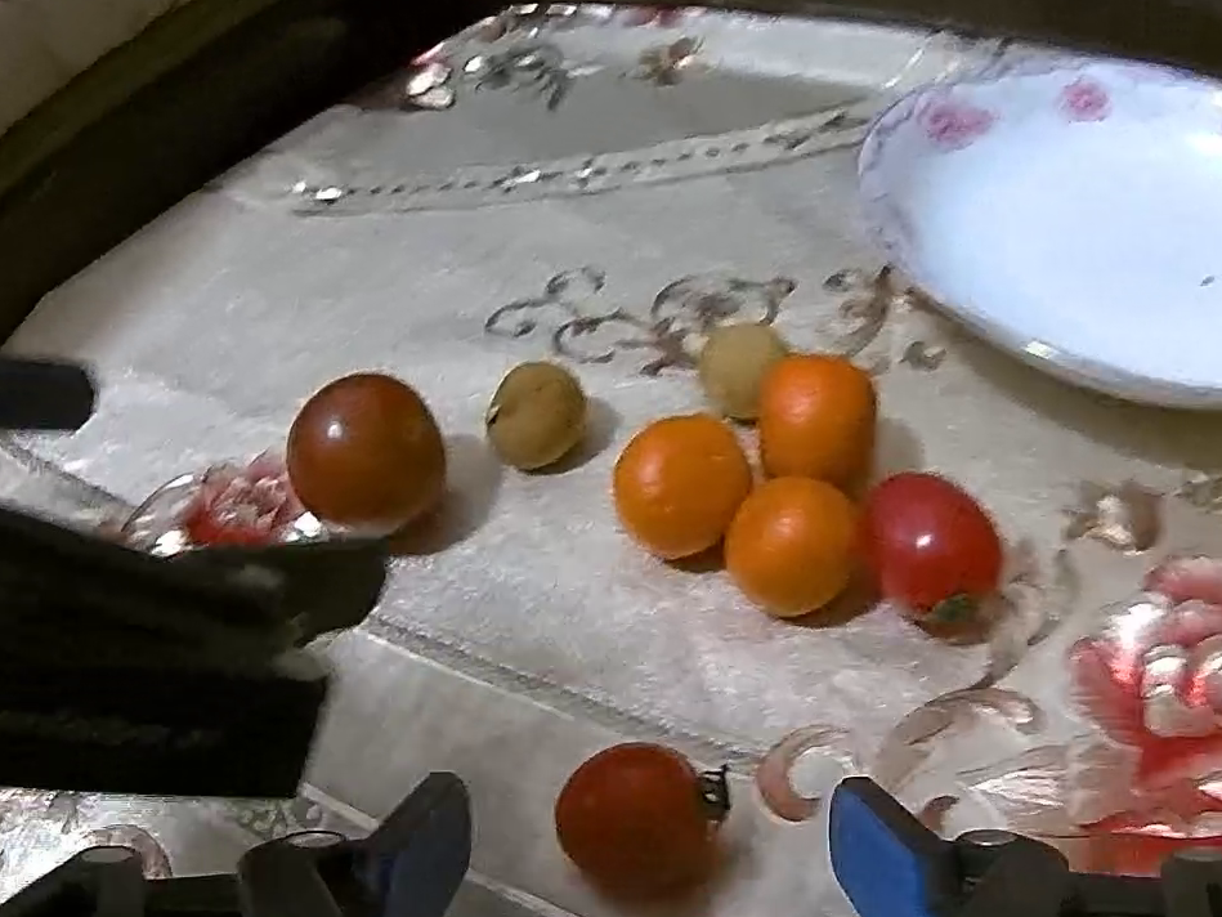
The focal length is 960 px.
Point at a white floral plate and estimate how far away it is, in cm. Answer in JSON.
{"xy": [1154, 235], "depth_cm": 26.0}
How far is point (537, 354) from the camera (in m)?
0.276
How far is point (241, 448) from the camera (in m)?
0.270
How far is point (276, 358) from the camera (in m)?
0.293
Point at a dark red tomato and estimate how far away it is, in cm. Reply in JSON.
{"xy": [931, 548], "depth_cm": 18.8}
